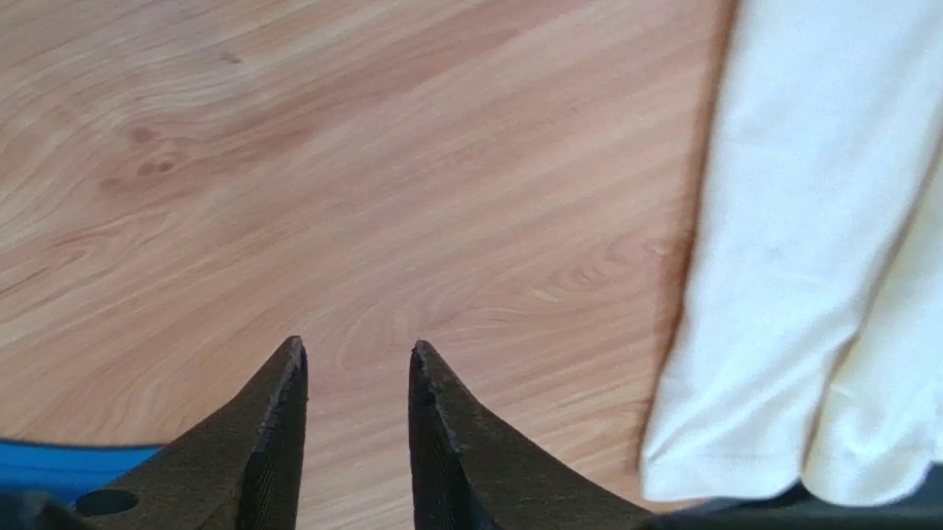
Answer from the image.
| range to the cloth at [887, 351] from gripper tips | 23 cm |
